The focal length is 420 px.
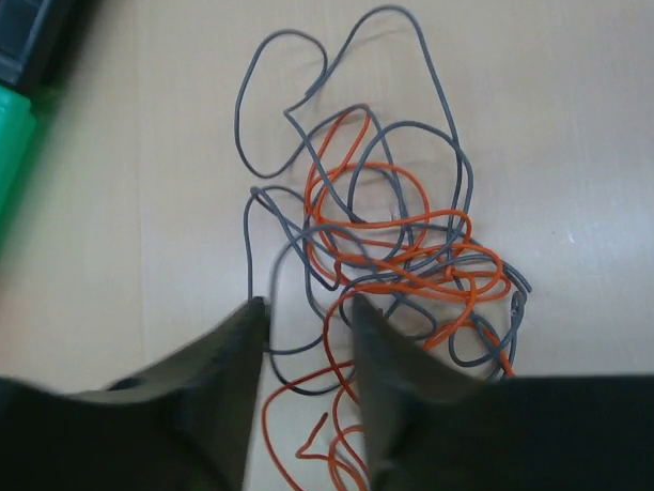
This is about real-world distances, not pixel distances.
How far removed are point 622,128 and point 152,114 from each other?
0.735 feet

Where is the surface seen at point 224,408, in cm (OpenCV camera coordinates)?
(-2.1, 3.4, 8.7)

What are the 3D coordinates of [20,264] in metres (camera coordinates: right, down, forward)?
(-0.189, 0.012, 0.256)

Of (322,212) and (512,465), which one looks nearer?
(512,465)

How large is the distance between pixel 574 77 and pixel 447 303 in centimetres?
10.3

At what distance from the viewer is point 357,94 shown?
0.642 feet

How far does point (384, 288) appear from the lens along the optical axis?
175 mm

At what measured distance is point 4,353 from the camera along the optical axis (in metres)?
0.253

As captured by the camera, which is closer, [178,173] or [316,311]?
[316,311]

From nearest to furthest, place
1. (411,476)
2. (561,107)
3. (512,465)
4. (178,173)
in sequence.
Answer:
(512,465) → (411,476) → (561,107) → (178,173)

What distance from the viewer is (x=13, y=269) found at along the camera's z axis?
0.258 meters

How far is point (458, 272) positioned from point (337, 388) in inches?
2.87

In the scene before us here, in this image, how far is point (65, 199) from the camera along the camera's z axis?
249 mm

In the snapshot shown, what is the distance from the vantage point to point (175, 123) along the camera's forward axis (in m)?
0.228

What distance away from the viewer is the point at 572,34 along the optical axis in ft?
0.555

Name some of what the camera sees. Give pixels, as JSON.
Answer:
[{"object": "cables", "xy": [395, 248]}]

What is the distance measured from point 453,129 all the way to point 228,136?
0.111 m

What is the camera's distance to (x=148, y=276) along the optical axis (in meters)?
0.224
